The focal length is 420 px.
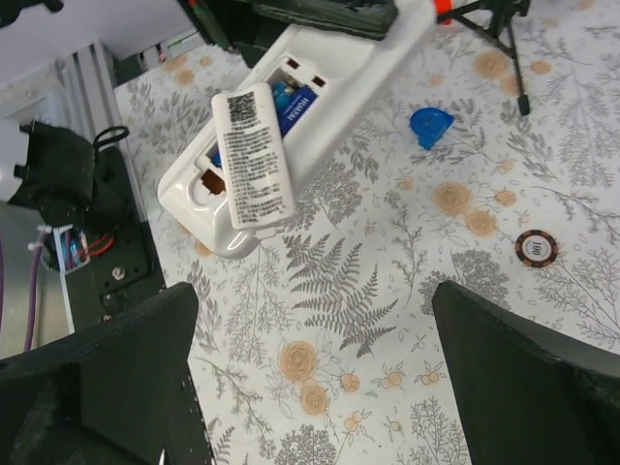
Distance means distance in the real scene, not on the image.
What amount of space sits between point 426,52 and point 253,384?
443 millimetres

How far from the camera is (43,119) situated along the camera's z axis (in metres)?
0.626

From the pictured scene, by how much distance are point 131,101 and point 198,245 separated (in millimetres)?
259

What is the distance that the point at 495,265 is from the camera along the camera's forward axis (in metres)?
0.419

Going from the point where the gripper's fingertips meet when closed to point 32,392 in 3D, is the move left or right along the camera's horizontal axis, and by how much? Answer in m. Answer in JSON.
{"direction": "left", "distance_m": 0.045}

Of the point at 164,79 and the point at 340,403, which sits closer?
the point at 340,403

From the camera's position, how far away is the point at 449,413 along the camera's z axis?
0.384m

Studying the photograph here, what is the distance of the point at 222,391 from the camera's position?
43.6cm

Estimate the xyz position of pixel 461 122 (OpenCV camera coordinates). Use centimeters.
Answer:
(17.5, -12.7, 48.0)

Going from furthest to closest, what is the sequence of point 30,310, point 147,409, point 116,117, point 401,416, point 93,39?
point 93,39 → point 116,117 → point 30,310 → point 401,416 → point 147,409

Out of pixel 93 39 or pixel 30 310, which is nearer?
pixel 30 310

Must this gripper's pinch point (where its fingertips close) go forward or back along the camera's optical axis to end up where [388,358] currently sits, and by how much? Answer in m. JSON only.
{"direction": "forward", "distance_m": 0.262}

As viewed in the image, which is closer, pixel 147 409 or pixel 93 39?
pixel 147 409

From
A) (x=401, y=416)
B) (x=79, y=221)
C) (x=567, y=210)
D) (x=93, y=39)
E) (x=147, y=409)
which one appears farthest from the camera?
(x=93, y=39)

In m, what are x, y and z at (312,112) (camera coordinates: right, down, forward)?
(0.001, -0.045, 0.158)

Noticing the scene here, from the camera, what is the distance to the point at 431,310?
1.371ft

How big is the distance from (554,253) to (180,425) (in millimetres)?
418

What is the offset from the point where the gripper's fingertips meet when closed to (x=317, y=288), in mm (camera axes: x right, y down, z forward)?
(6, 40, 302)

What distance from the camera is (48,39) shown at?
24.87 inches

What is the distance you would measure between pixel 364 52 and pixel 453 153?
1.126 feet

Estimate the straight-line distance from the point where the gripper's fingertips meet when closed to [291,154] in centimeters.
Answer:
5.1

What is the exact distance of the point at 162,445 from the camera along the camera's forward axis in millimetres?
117

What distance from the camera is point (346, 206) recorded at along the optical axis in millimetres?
476

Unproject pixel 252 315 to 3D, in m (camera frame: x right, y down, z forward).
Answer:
(-0.063, 0.090, 0.456)

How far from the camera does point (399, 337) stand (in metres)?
0.416

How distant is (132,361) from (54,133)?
1.345 feet

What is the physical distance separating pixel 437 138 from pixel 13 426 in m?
0.469
